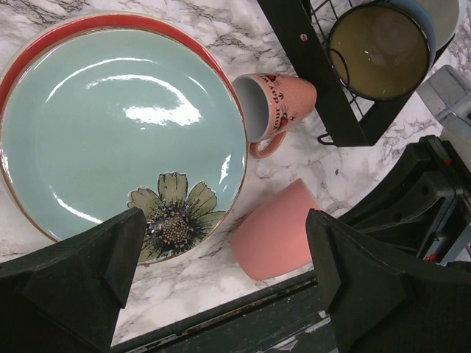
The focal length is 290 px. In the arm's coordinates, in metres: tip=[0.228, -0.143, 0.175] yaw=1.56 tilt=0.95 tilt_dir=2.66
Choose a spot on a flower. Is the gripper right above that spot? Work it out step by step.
Flower: at (180, 220)
Where the gripper would land: (152, 193)
Gap right in the picture ~ 0.025 m
Gap up in the picture ~ -0.029 m
Picture right, in the arm's axes = (cos(yaw), sin(yaw)) = (cos(1.56), sin(1.56)) = (0.011, 1.000)
Picture up, in the arm's axes = (-sin(yaw), cos(yaw)) = (-1.000, 0.011)
Move = gap right * picture right + gap up * picture up = 0.025 * (0.011, 1.000) + (-0.029) * (-1.000, 0.011) = (0.029, 0.025) m
New position = tip + move = (0.228, -0.143) + (0.029, 0.025) = (0.257, -0.118) m
Distance to move = sqrt(0.029**2 + 0.025**2) = 0.038 m
Lined up (within 0.02 m)? 0.038 >= 0.02, so no
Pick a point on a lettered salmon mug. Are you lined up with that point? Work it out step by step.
Lettered salmon mug: at (277, 102)
Where the gripper would land: (152, 193)
Gap right in the picture ~ 0.108 m
Gap up in the picture ~ 0.084 m
Picture right, in the arm's axes = (cos(yaw), sin(yaw)) = (cos(1.56), sin(1.56)) = (0.011, 1.000)
Picture up, in the arm's axes = (-sin(yaw), cos(yaw)) = (-1.000, 0.011)
Move = gap right * picture right + gap up * picture up = 0.108 * (0.011, 1.000) + 0.084 * (-1.000, 0.011) = (-0.083, 0.109) m
New position = tip + move = (0.228, -0.143) + (-0.083, 0.109) = (0.145, -0.034) m
Distance to move = sqrt((-0.083)**2 + 0.109**2) = 0.137 m
Lined up (within 0.02 m)? 0.137 >= 0.02, so no
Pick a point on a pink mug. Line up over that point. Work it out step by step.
Pink mug: at (268, 244)
Where the gripper would land: (152, 193)
Gap right in the picture ~ 0.102 m
Gap up in the picture ~ -0.054 m
Picture right, in the arm's axes = (cos(yaw), sin(yaw)) = (cos(1.56), sin(1.56)) = (0.011, 1.000)
Picture up, in the arm's axes = (-sin(yaw), cos(yaw)) = (-1.000, 0.011)
Move = gap right * picture right + gap up * picture up = 0.102 * (0.011, 1.000) + (-0.054) * (-1.000, 0.011) = (0.055, 0.101) m
New position = tip + move = (0.228, -0.143) + (0.055, 0.101) = (0.283, -0.042) m
Distance to move = sqrt(0.055**2 + 0.101**2) = 0.115 m
Lined up to begin with (within 0.02 m)? 0.115 >= 0.02, so no
